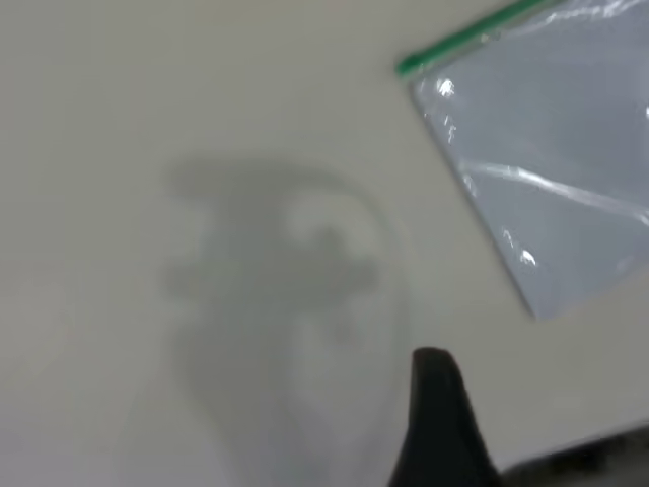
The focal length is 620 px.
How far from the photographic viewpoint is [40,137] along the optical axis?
490 millimetres

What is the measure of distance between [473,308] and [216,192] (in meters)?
0.23

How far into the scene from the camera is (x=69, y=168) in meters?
0.49

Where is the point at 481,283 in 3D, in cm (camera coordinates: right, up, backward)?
(12.5, -2.7, -52.0)

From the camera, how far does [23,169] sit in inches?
19.37

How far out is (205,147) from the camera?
1.633 feet

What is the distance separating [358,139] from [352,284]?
4.69 inches

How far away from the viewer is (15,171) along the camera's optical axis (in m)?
0.49

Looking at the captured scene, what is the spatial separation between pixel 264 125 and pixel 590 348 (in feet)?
1.08

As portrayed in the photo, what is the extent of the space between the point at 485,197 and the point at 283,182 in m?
0.17

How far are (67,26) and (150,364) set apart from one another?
0.27m

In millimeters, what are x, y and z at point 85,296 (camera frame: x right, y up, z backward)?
(-198, -37, -504)

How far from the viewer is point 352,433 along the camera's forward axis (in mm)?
526

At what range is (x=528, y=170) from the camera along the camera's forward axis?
511 millimetres

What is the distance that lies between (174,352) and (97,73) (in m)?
0.23

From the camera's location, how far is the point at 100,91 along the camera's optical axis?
1.605ft

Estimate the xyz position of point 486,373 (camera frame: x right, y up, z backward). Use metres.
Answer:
(0.131, -0.104, -0.528)

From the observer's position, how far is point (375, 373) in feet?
1.71
